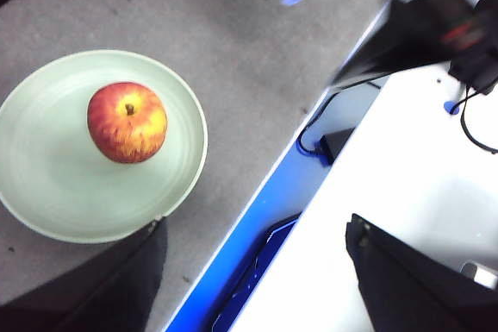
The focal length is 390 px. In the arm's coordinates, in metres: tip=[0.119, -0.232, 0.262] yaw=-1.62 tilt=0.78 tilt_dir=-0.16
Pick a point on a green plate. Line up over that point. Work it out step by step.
Green plate: pixel (53, 178)
Spot straight below the gripper: (228, 289)
Error right in the image ≈ -0.171 m
Error up in the image ≈ 0.100 m
Image right, in the arm's axes = (cos(yaw), sin(yaw)) = (cos(-1.62), sin(-1.62)) = (-0.049, -0.999)
Image up, in the arm's axes = (-sin(yaw), cos(yaw)) = (0.999, -0.049)
Move = error right × image right + error up × image up = -0.171 × (-0.049, -0.999) + 0.100 × (0.999, -0.049) = (0.108, 0.166) m
Target = tip + move = (0.119, -0.232) + (0.108, 0.166) = (0.227, -0.066) m
Distance to move = √(0.108² + 0.166²) = 0.198 m
Lined up before moving (within 0.02 m)? 0.198 ≥ 0.02, so no
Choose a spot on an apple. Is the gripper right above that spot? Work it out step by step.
Apple: pixel (126, 113)
Spot straight below the gripper: (228, 289)
Error right in the image ≈ -0.096 m
Error up in the image ≈ 0.138 m
Image right, in the arm's axes = (cos(yaw), sin(yaw)) = (cos(-1.62), sin(-1.62)) = (-0.049, -0.999)
Image up, in the arm's axes = (-sin(yaw), cos(yaw)) = (0.999, -0.049)
Move = error right × image right + error up × image up = -0.096 × (-0.049, -0.999) + 0.138 × (0.999, -0.049) = (0.143, 0.089) m
Target = tip + move = (0.119, -0.232) + (0.143, 0.089) = (0.262, -0.143) m
Distance to move = √(0.143² + 0.089²) = 0.168 m
Lined up (within 0.02 m)? 0.168 ≥ 0.02, so no
